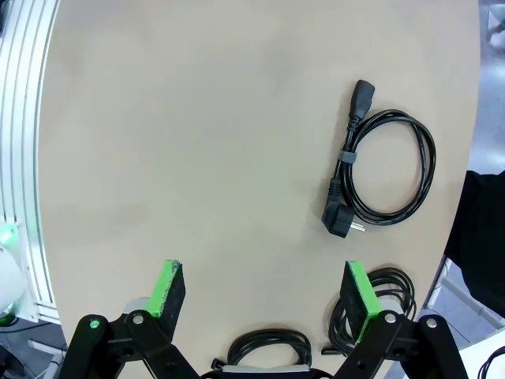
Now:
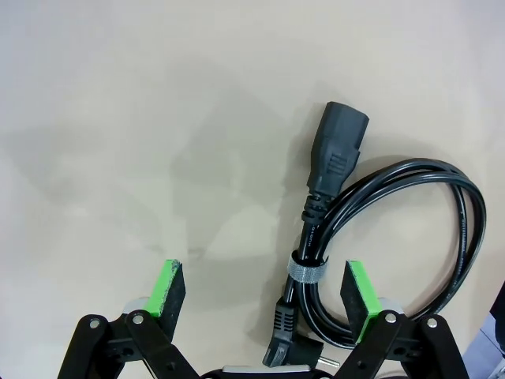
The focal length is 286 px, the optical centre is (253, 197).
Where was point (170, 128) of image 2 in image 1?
[290, 82]
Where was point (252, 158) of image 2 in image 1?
[324, 101]
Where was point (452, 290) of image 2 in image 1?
[421, 192]
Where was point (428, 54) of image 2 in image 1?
[400, 64]
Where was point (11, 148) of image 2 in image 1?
[187, 76]
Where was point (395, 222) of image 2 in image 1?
[386, 143]
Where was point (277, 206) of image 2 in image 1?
[333, 125]
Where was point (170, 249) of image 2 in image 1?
[280, 143]
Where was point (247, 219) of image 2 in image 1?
[320, 130]
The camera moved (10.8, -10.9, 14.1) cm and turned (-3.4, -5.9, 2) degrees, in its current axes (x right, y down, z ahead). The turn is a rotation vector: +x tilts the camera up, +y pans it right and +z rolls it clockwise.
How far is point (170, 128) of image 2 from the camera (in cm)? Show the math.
In image 1: (290, 82)
Lens distortion: too large to triangulate
Depth by eye ~ 13.9 cm
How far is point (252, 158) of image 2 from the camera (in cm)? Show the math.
In image 1: (324, 101)
Lens distortion: too large to triangulate
Depth by eye ~ 14.7 cm
